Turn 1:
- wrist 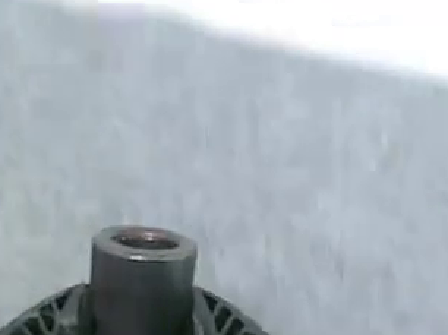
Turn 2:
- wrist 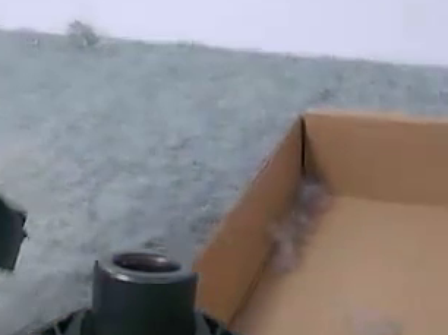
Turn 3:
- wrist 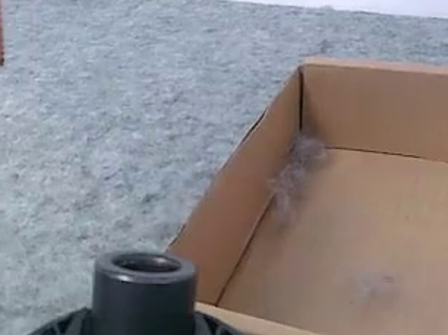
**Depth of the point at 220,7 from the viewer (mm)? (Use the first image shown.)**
Roughly 386 mm.

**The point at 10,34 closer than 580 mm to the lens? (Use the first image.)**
yes

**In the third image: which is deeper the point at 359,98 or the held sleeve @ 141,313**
The point at 359,98 is further away.

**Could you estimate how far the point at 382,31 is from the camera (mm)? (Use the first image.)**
That's 413 mm.

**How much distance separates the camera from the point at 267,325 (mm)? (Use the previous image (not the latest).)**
About 247 mm from the camera.

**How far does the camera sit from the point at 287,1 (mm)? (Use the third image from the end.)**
The camera is 391 mm from the point at 287,1.

